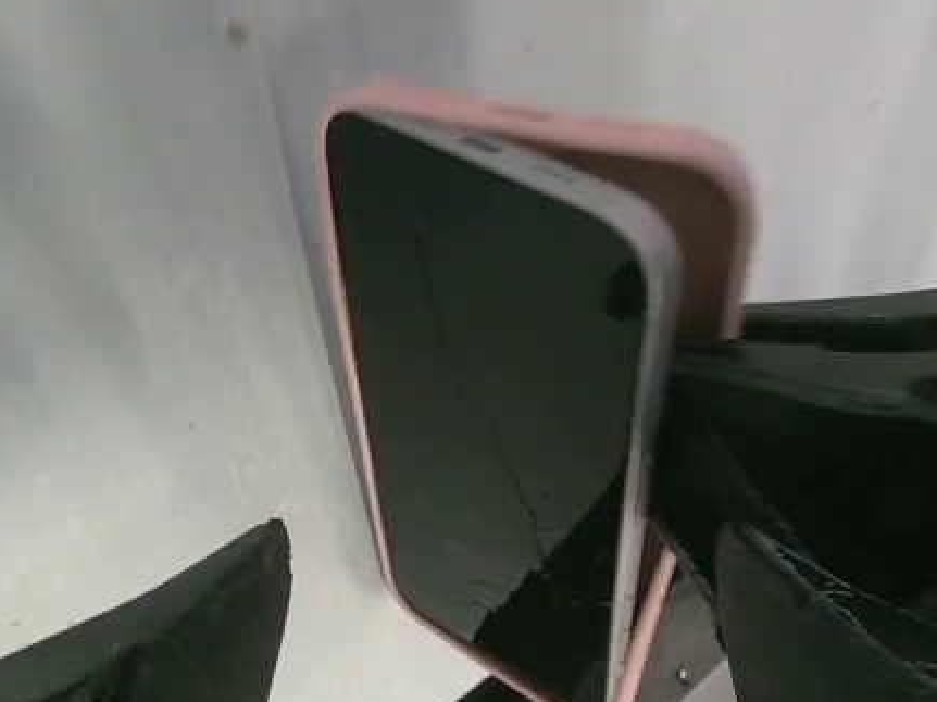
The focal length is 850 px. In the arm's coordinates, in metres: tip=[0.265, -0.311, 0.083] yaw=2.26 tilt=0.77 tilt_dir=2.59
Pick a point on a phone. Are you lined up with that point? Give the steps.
Phone: pixel (492, 392)
Spot straight below the gripper: (267, 365)
Error right in the picture: about 0.019 m
Error up in the picture: about 0.012 m (measured parallel to the ground, though from here the point appears below the landing spot)
Picture right, in the arm's axes = (cos(yaw), sin(yaw)) = (cos(2.26), sin(2.26)) = (-0.636, 0.772)
Picture up, in the arm's axes = (-sin(yaw), cos(yaw)) = (-0.772, -0.636)
Move = error right * picture right + error up * picture up = 0.019 * (-0.636, 0.772) + 0.012 * (-0.772, -0.636) = (-0.021, 0.007) m
New position = tip + move = (0.265, -0.311) + (-0.021, 0.007) = (0.244, -0.304) m
Length of the move = sqrt((-0.021)^2 + 0.007^2) = 0.022 m
Lined up (within 0.02 m)? 0.022 >= 0.02, so no
